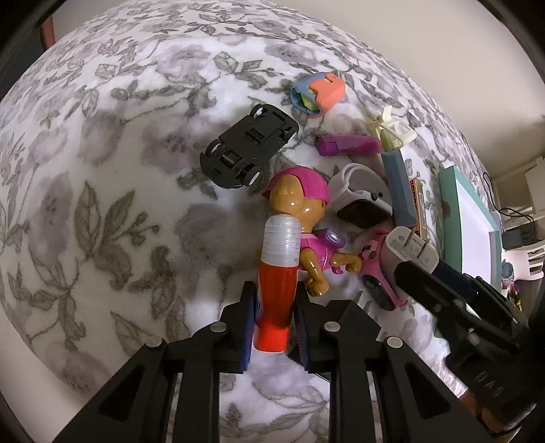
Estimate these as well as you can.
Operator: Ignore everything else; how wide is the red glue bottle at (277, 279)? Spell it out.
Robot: two centimetres
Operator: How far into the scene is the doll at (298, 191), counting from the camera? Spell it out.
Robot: eleven centimetres
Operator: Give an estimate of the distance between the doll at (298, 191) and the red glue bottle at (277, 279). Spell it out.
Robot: five centimetres
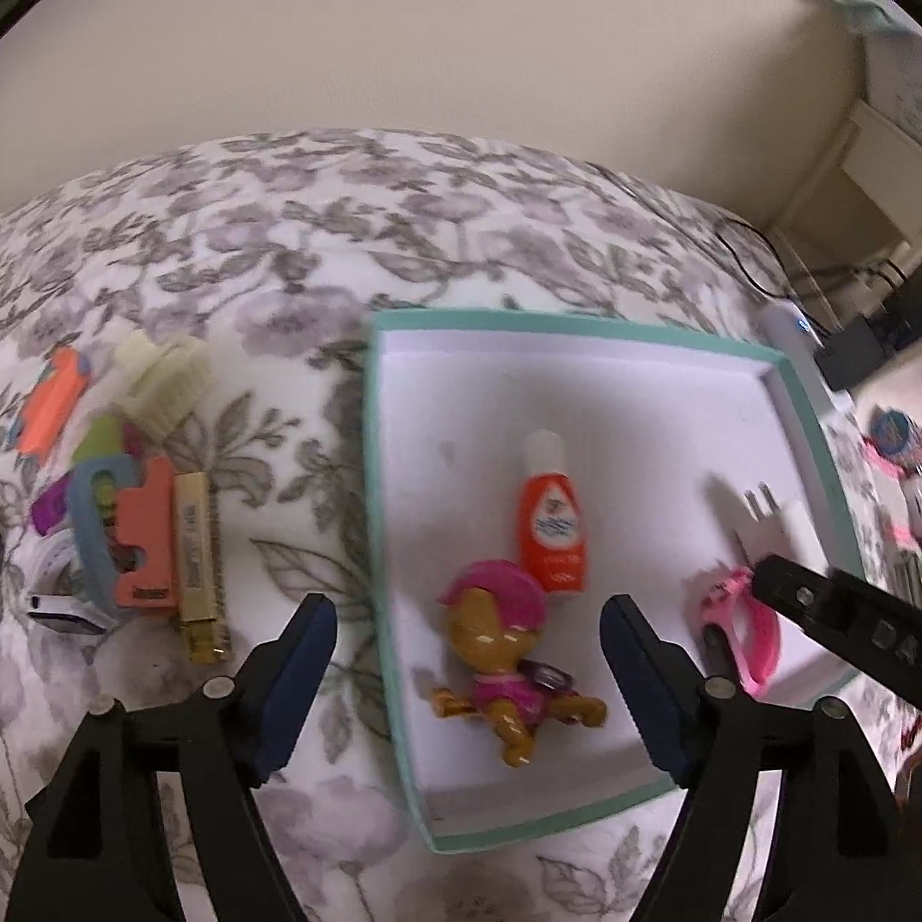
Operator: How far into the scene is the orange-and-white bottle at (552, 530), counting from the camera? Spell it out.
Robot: eighteen centimetres
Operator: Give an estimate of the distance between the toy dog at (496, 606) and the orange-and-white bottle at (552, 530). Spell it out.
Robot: five centimetres
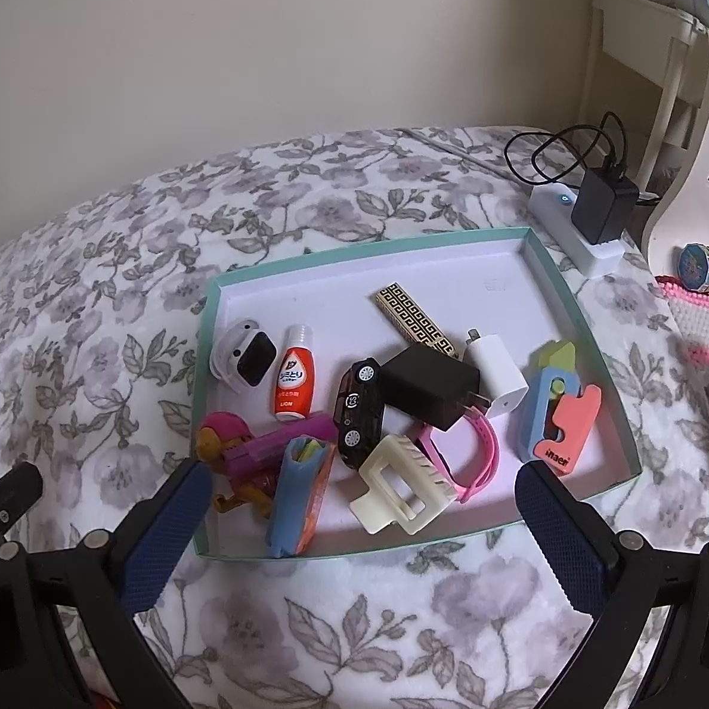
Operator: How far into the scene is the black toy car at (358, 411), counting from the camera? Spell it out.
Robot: twenty-two centimetres
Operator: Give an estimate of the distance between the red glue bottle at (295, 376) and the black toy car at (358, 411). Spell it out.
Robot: six centimetres
